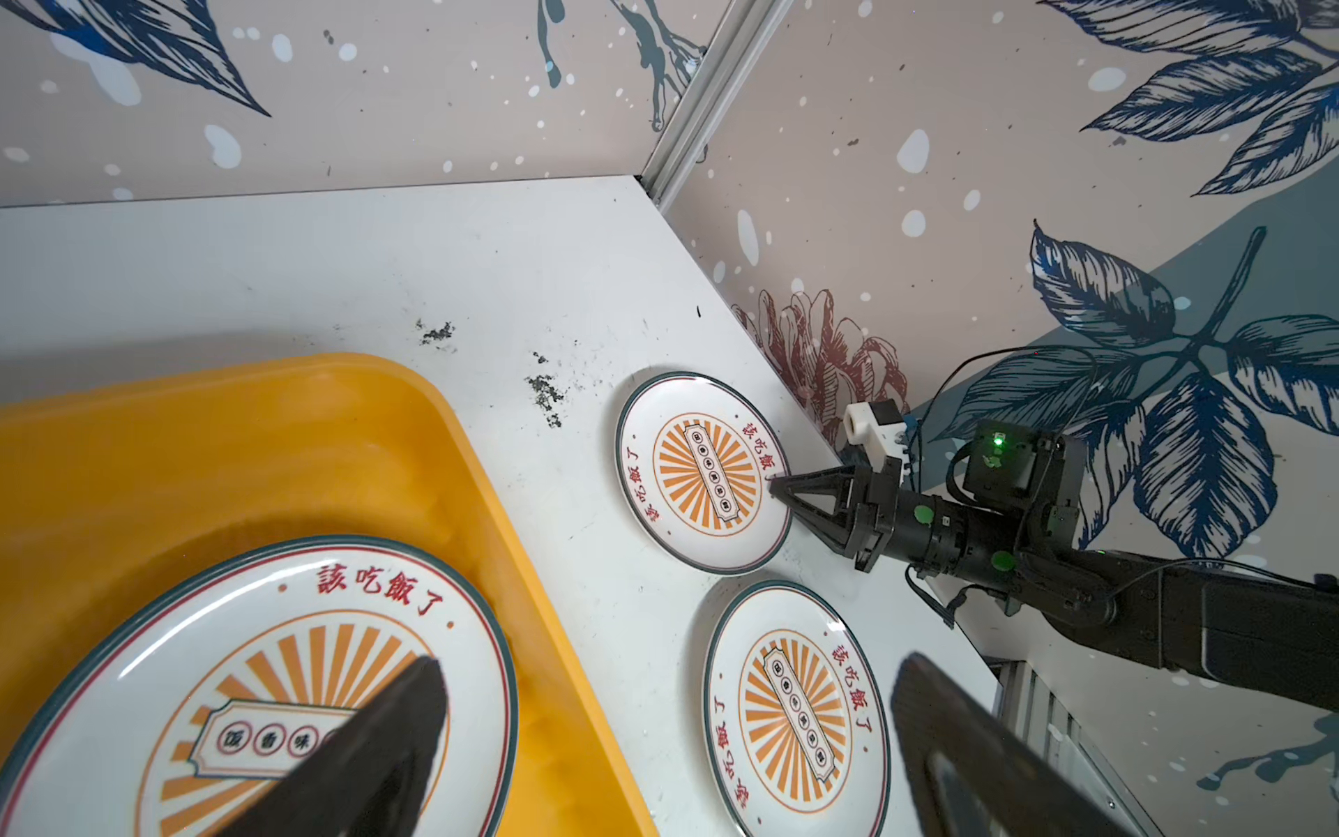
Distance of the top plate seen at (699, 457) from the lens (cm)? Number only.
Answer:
44.2
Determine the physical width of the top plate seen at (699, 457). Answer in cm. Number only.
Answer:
18.6
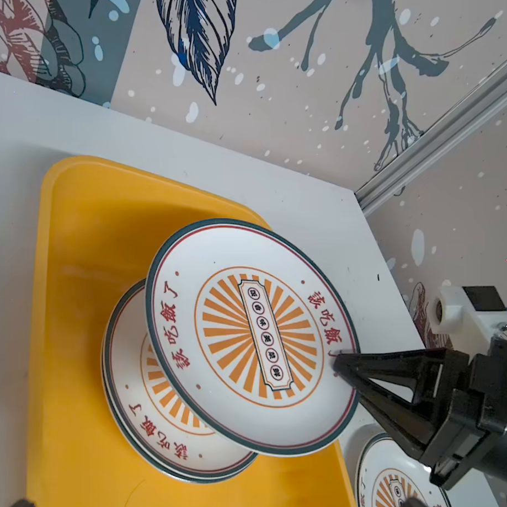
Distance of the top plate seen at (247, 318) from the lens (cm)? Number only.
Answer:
28.4
